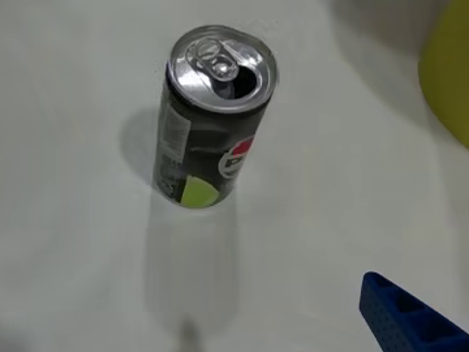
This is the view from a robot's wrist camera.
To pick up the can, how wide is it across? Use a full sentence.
The real-world width of the can is close to 47 mm.
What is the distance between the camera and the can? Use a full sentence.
Looking through the camera, the can is about 227 mm away.
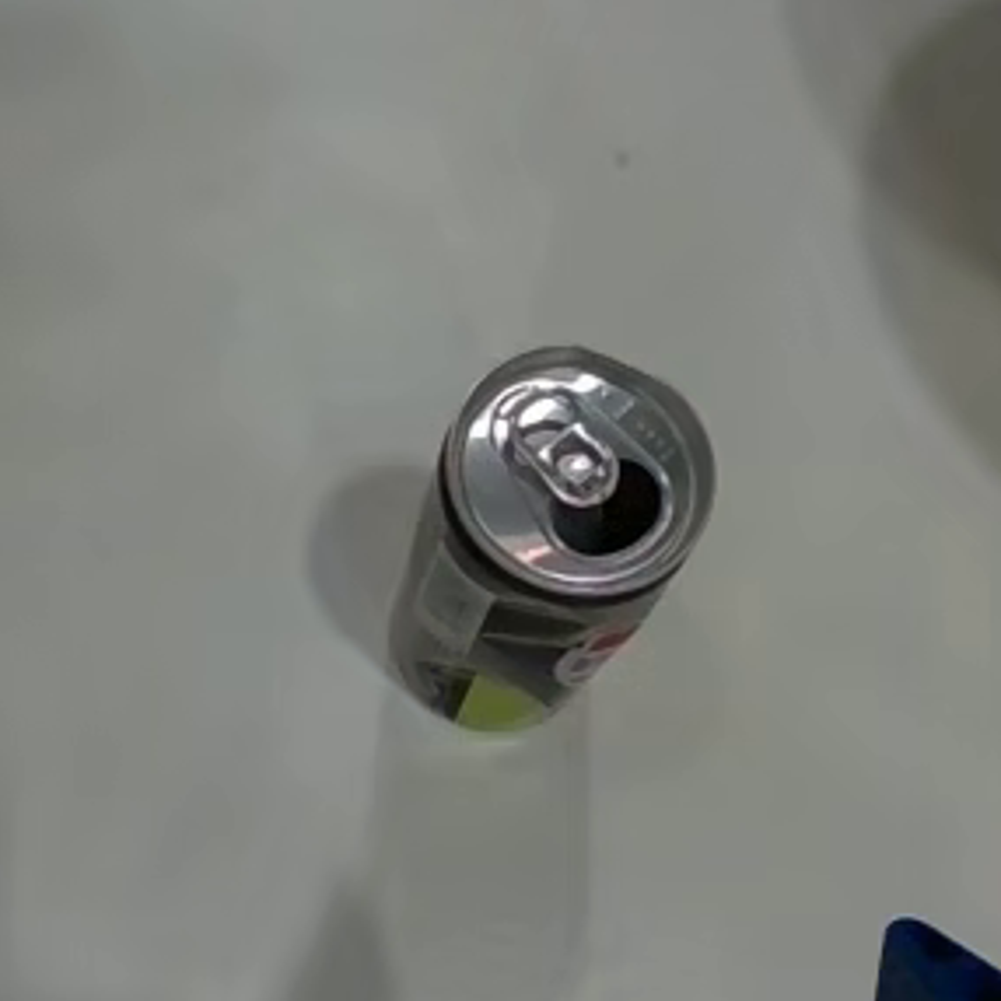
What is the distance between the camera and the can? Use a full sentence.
Looking through the camera, the can is about 254 mm away.
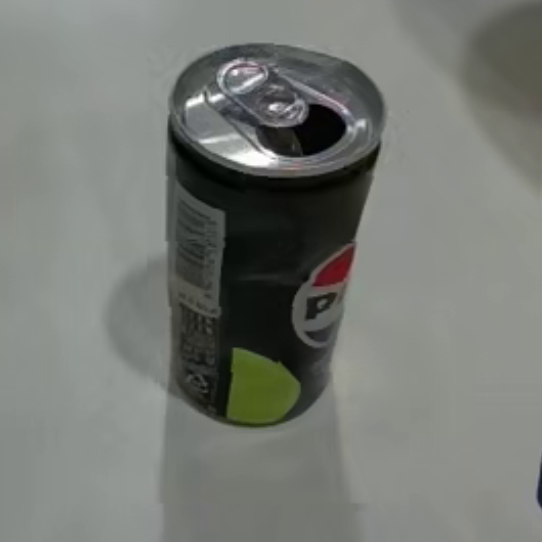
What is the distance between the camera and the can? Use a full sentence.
Looking through the camera, the can is about 174 mm away.
